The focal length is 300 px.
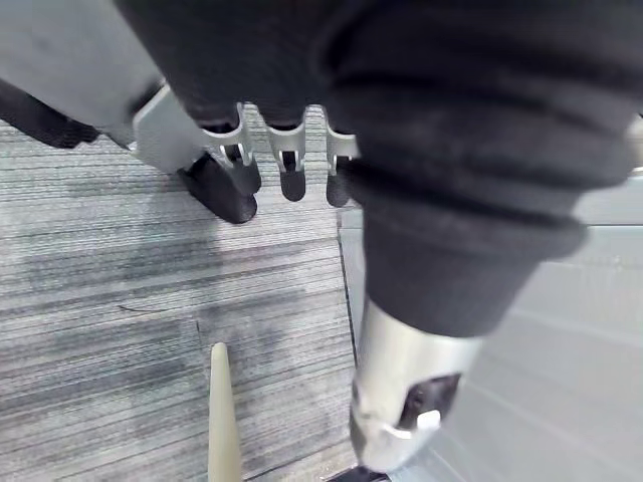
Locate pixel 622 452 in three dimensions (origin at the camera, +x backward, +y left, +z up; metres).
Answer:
(-0.169, -0.167, -0.115)

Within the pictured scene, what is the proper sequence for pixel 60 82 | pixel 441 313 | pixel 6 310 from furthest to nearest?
pixel 6 310 > pixel 60 82 > pixel 441 313

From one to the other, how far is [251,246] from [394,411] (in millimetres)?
456

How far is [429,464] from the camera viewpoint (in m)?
0.382

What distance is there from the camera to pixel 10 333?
0.409 meters

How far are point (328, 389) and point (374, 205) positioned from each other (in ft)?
1.871

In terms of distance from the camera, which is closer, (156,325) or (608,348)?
(608,348)

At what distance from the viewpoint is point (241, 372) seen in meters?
0.506

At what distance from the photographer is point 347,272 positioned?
0.556 metres

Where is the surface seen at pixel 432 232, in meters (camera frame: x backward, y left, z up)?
(-0.057, -0.019, 0.004)

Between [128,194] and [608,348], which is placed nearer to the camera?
[608,348]

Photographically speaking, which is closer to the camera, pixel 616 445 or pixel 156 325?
pixel 616 445

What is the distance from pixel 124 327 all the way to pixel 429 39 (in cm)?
53.9

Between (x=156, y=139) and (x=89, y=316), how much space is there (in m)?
0.333

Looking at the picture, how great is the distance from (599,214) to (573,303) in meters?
0.056

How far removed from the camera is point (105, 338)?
446 mm

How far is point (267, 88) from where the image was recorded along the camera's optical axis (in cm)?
6.9

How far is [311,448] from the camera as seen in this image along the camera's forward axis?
1.846 ft

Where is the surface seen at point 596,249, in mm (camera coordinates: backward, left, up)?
(-166, -147, 1)

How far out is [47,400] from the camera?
427mm

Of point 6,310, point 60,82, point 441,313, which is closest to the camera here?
point 441,313

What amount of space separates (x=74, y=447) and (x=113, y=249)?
29.6cm

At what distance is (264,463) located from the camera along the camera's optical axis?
532 mm
